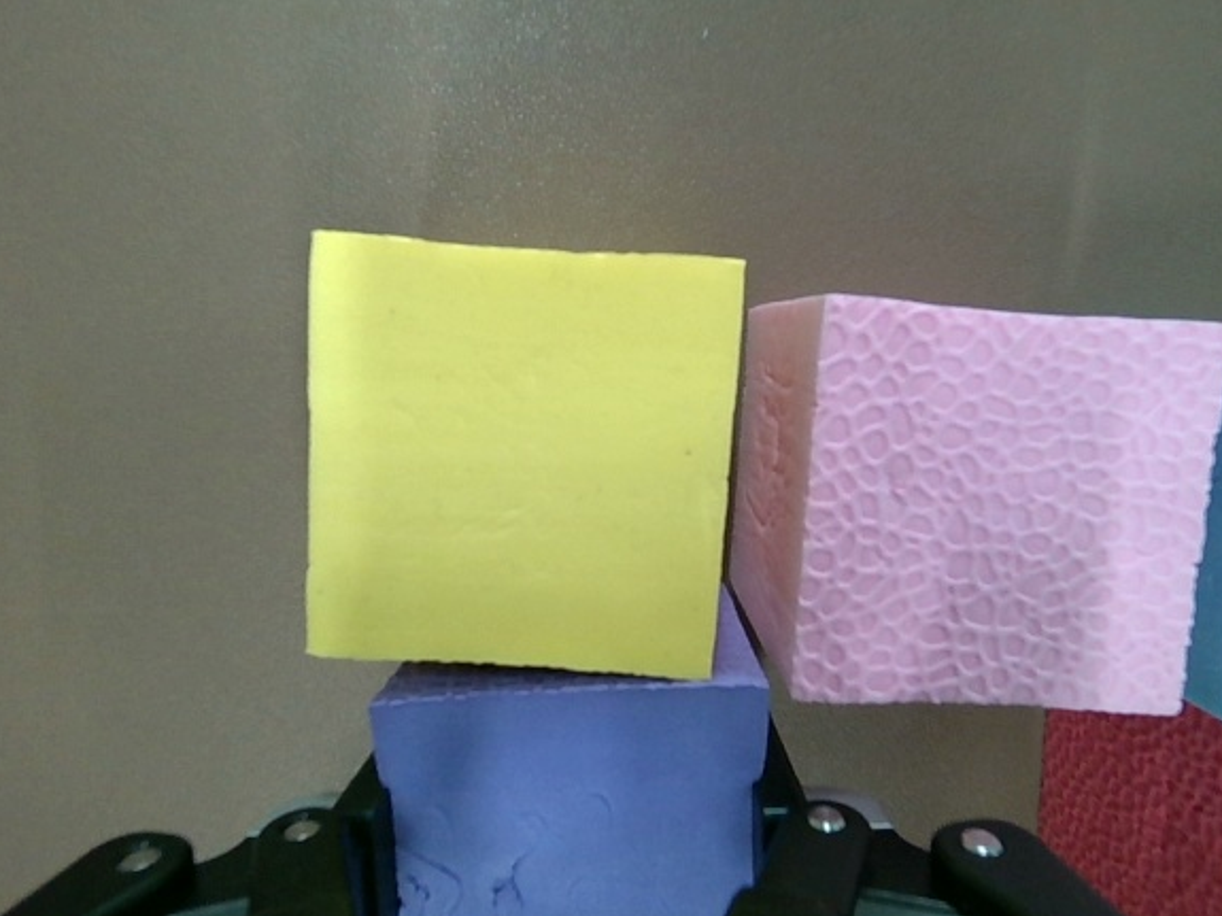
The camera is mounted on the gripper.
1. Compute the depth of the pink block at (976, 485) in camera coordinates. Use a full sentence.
The pink block at (976, 485) is at a depth of 116 mm.
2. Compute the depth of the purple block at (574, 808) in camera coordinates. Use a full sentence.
The purple block at (574, 808) is at a depth of 126 mm.
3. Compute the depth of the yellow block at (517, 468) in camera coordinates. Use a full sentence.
The yellow block at (517, 468) is at a depth of 114 mm.
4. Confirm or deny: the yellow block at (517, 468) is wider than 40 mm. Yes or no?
Yes.
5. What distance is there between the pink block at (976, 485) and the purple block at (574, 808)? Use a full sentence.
From the pink block at (976, 485) to the purple block at (574, 808) it is 77 mm.
